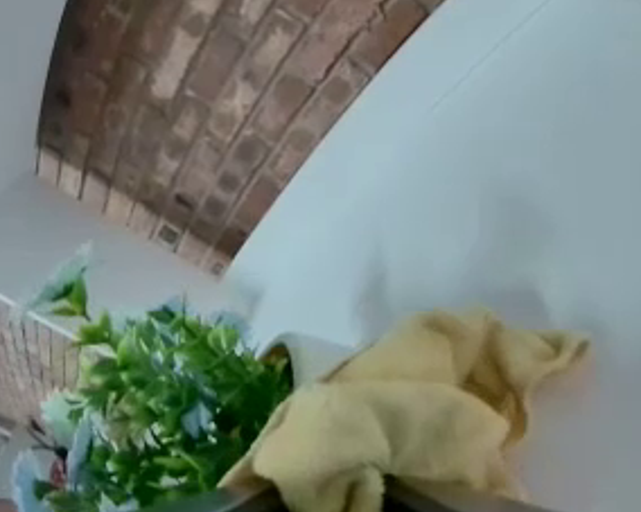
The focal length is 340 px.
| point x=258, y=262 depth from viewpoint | 0.623 meters. |
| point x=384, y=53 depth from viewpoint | 0.462 meters. |
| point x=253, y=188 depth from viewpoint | 0.622 meters. |
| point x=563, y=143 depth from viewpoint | 0.199 meters. |
